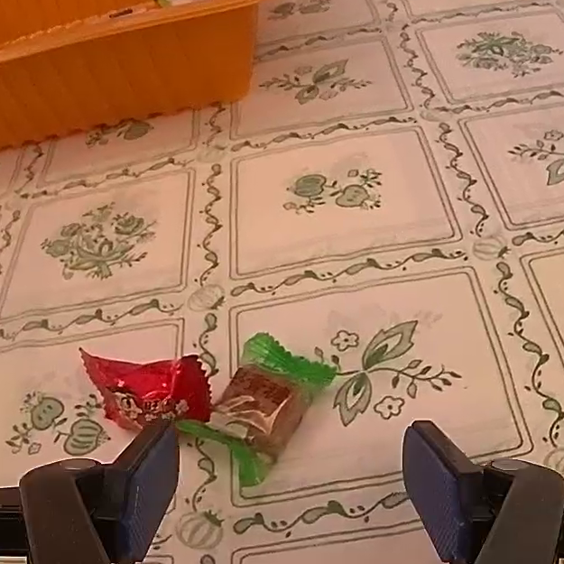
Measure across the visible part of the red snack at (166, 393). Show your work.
True size ≈ 3.3 cm
Endpoints: (99, 391), (210, 395)
Size in the image = sqrt((210 - 99)^2 + (395 - 391)^2) = 111 px
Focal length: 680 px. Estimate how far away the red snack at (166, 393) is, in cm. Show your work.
Depth = focal length * true size / size in the image = 680 * 3.3 / 111 = 20.2 cm
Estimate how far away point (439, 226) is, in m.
0.244
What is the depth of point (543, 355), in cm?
19.5
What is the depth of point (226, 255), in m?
0.254
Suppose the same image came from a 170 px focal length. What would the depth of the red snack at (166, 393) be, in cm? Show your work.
Depth = focal length * true size / size in the image = 170 * 3.3 / 111 = 5.1 cm
